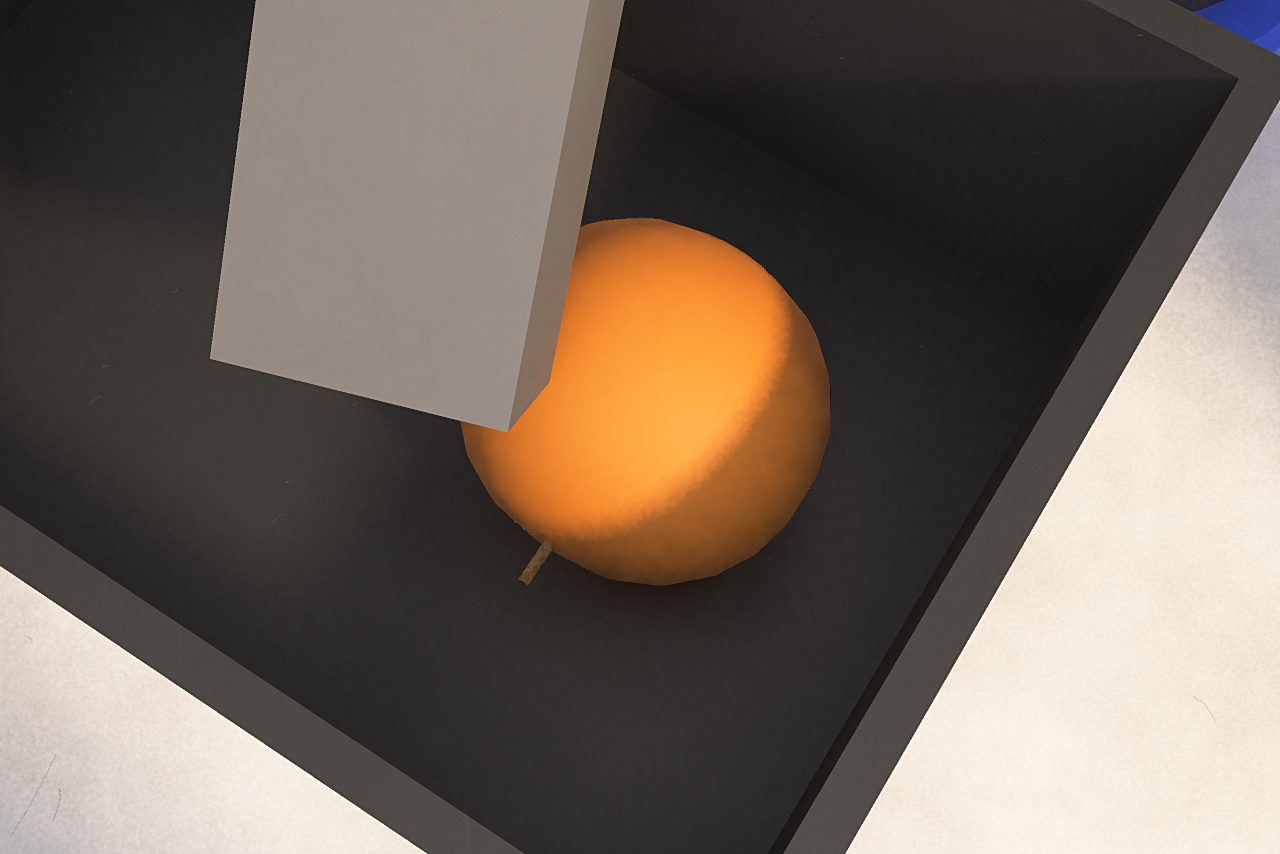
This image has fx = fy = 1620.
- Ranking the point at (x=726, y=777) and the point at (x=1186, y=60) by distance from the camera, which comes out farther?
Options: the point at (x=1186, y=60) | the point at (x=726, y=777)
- the point at (x=726, y=777)
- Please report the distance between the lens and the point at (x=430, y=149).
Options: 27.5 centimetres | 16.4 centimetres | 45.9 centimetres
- 27.5 centimetres
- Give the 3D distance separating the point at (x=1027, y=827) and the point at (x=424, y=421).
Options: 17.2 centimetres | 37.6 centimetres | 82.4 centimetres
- 17.2 centimetres
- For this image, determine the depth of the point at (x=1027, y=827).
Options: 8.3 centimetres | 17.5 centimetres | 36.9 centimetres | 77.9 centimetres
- 36.9 centimetres
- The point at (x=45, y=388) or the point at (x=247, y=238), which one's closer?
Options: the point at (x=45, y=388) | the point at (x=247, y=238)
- the point at (x=247, y=238)
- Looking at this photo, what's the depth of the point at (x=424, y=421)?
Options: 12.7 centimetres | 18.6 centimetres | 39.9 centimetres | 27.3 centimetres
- 39.9 centimetres
